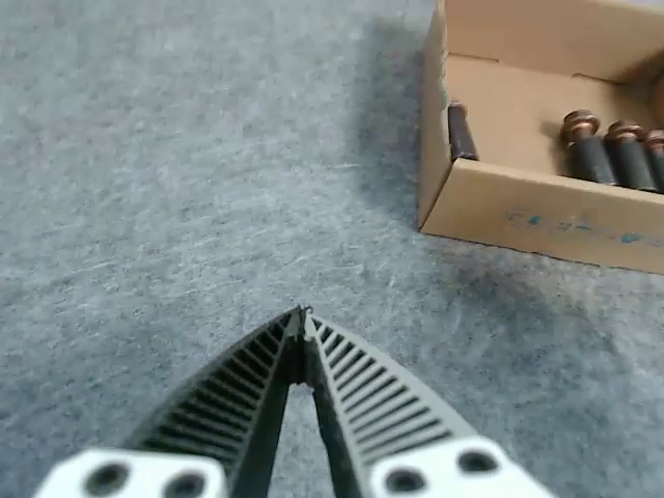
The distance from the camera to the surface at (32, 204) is 0.220 m.
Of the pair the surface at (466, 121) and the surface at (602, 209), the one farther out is the surface at (466, 121).
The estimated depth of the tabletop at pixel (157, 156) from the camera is 0.242 m.
